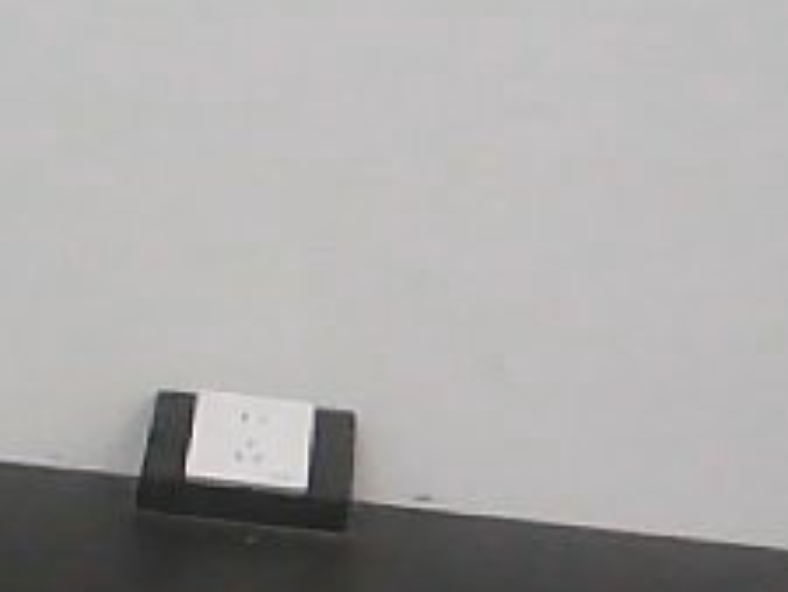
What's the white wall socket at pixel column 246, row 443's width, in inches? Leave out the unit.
3.3
